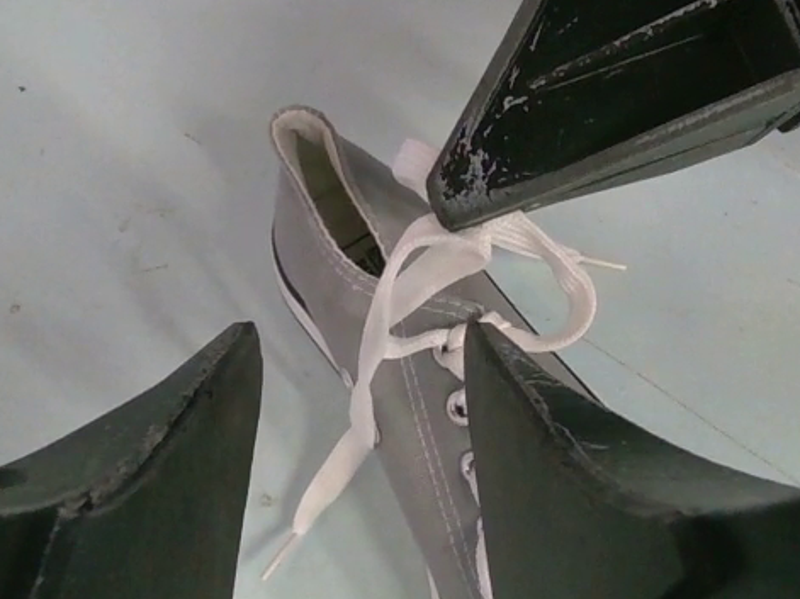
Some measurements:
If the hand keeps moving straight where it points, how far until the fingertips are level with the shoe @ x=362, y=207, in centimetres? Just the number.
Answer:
8.3
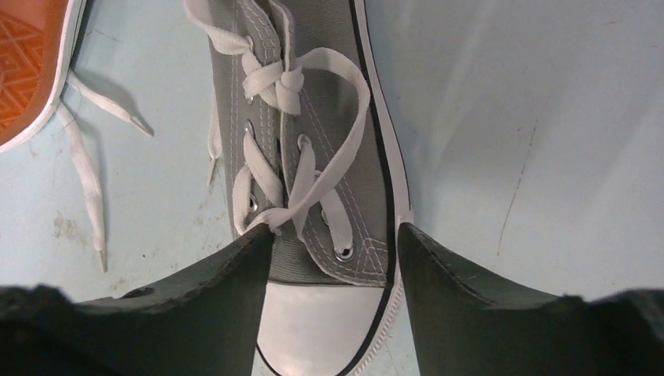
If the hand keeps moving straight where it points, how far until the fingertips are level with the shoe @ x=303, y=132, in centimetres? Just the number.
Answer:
2.0
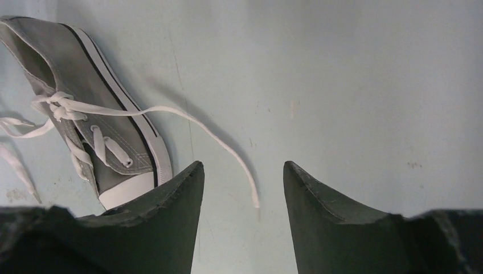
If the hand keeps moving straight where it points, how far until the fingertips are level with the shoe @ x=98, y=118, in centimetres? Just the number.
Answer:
8.7
